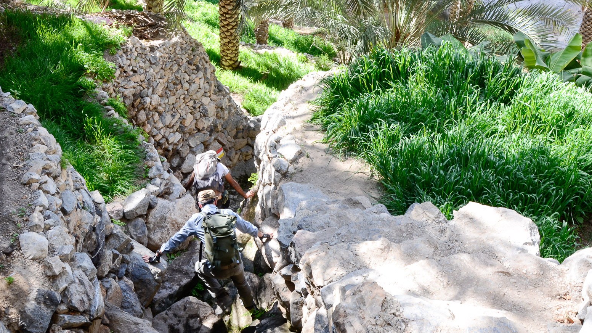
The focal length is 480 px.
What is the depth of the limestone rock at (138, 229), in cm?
514.5
